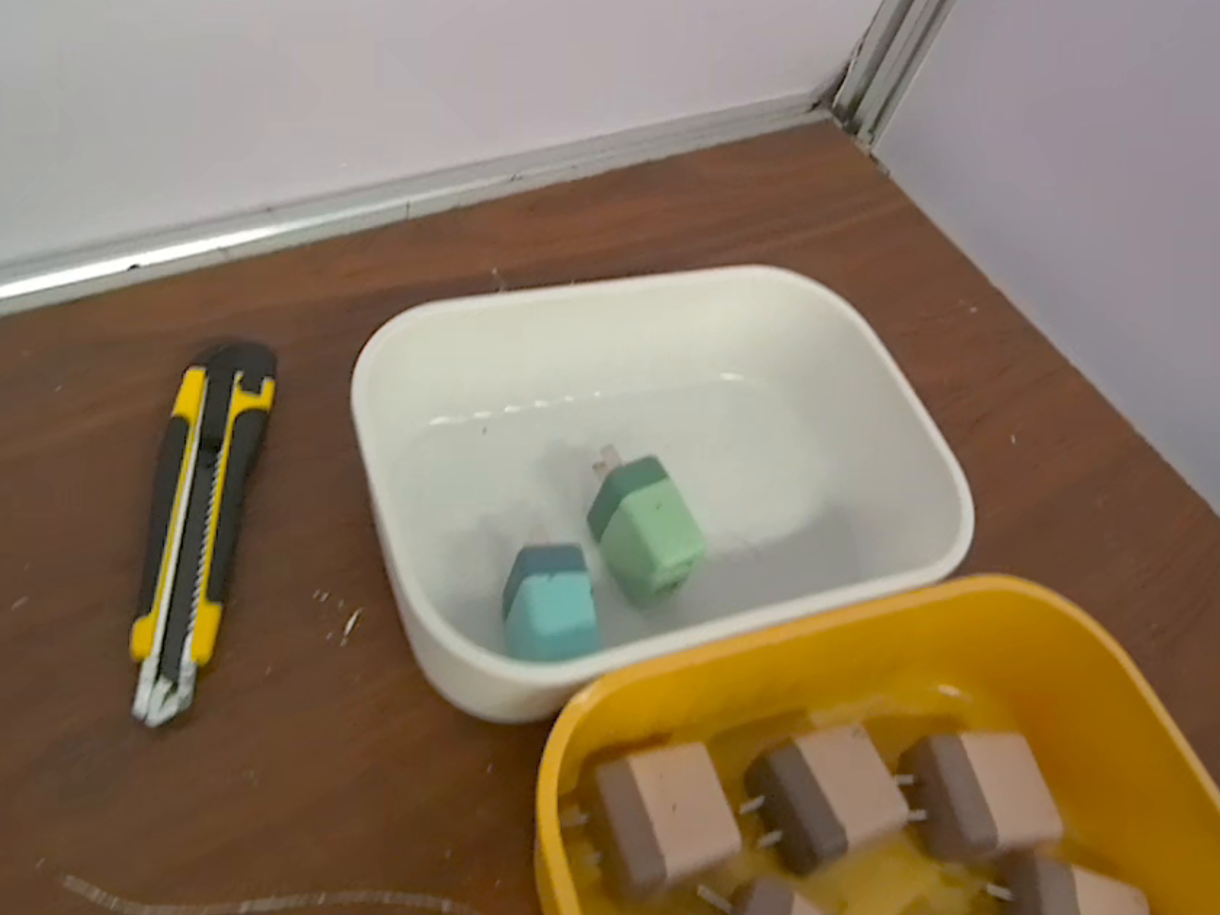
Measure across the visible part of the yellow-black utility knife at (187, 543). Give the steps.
Actual span ~ 15.6 cm
Edge pixels: (144, 722), (237, 341)
Span in pixels = sqrt((237 - 144)**2 + (722 - 341)**2) = 392 px
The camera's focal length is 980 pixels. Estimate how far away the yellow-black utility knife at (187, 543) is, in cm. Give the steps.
Distance from the camera = focal length * actual span / span in pixels = 980 * 15.6 / 392 = 39.0 cm
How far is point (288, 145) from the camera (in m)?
0.509
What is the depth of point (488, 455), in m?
0.450
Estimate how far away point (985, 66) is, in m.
0.642
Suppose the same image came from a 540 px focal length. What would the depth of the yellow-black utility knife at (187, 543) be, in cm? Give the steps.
Distance from the camera = focal length * actual span / span in pixels = 540 * 15.6 / 392 = 21.5 cm
